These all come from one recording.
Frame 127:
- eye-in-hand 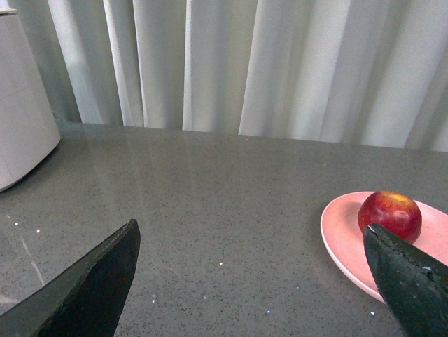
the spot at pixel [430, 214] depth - 44.7cm
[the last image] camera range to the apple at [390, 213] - 38.1cm
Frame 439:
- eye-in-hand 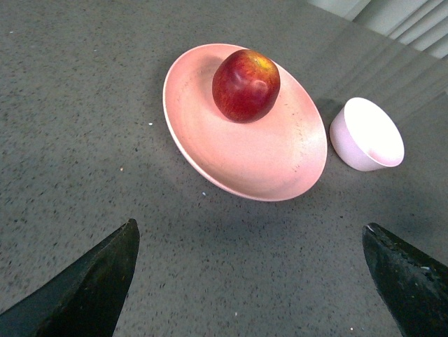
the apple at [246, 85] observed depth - 30.5cm
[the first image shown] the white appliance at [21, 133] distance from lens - 53.3cm
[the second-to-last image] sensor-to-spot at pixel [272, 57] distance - 62.9cm
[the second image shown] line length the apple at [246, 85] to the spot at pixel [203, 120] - 6.5cm
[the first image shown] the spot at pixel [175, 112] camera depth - 77.3cm
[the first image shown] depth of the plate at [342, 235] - 42.7cm
